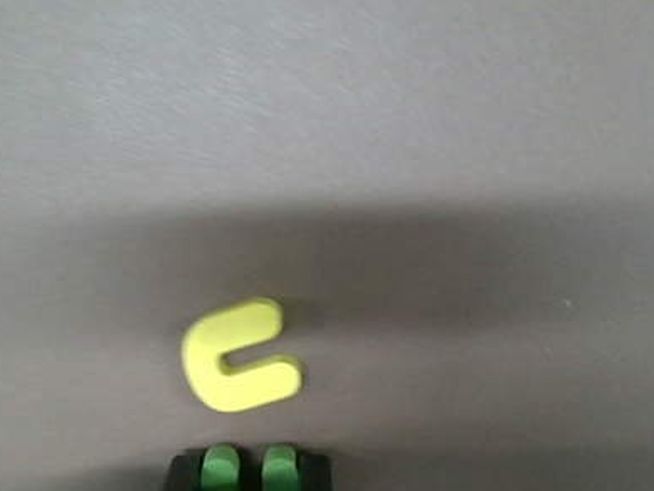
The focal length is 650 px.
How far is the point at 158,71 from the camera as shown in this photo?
0.478 feet

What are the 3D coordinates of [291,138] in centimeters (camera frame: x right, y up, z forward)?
(-0.8, 2.4, 14.8)

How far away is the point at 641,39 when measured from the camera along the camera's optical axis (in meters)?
0.147

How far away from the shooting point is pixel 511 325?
0.155m

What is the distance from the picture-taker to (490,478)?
0.525 ft

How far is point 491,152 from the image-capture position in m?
0.150

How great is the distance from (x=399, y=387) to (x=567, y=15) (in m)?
0.092

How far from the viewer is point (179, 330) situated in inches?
6.05

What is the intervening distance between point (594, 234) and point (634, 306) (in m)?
0.020

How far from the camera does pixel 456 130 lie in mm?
149

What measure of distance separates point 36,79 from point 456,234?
0.103 metres

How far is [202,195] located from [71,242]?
0.033m

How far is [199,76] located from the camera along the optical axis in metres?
0.146

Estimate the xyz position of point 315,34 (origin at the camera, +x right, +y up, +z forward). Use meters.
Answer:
(-0.003, 0.047, 0.145)

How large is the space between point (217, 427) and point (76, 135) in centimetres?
7.7

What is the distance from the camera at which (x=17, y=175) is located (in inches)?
5.82

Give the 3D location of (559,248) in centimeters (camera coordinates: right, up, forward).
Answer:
(5.3, -0.1, 15.3)
